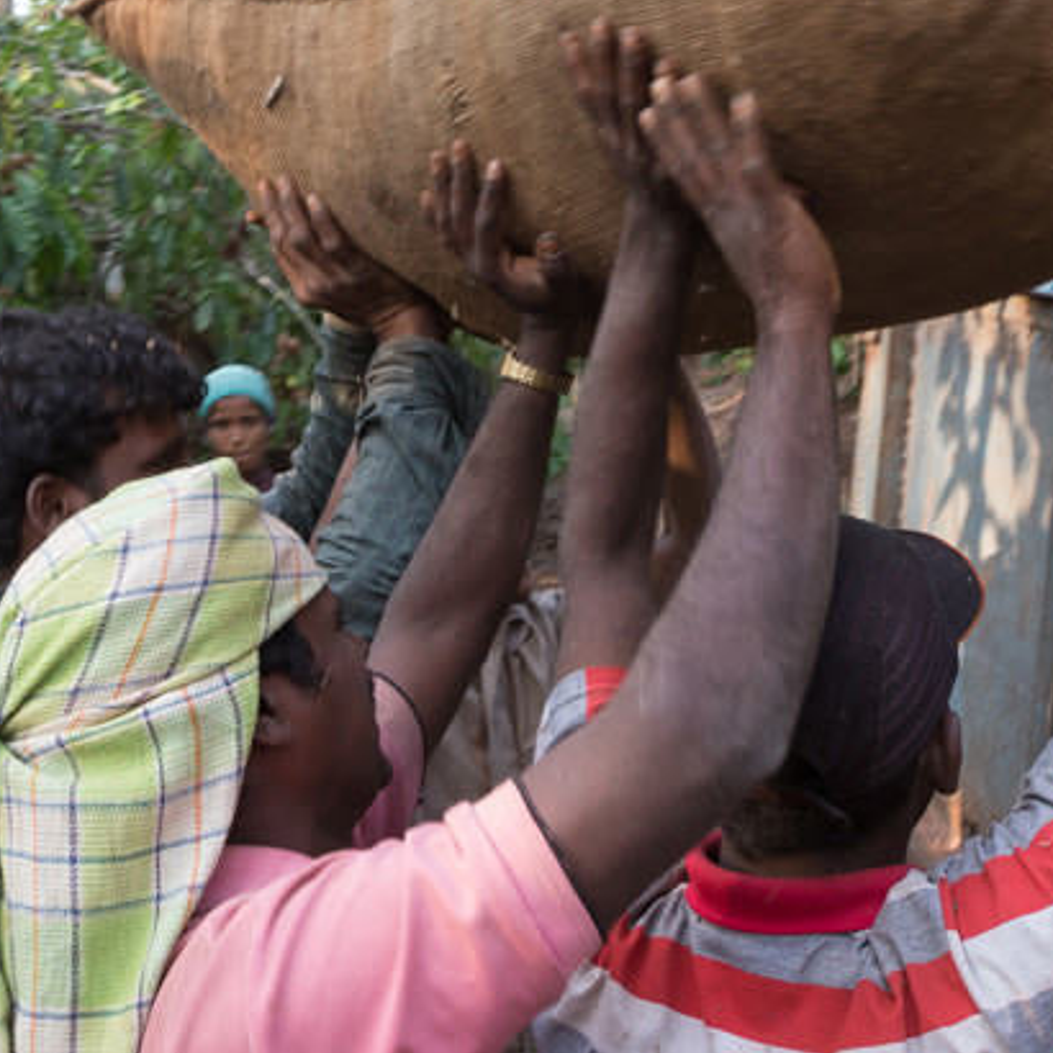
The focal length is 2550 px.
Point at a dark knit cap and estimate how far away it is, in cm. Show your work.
Pixel: (882, 663)
Edge pixels: (838, 807), (918, 535)
Apparent size = sqrt((918 - 838)**2 + (807 - 535)**2) = 284 px
Real size ~ 19.4 cm
Depth = focal length * real size / apparent size = 2550 * 19.4 / 284 = 174.2 cm
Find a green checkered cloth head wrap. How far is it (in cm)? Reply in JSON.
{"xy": [70, 943], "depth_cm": 163.2}
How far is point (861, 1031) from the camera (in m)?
1.662
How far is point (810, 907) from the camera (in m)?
1.721
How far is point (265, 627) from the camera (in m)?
1.730
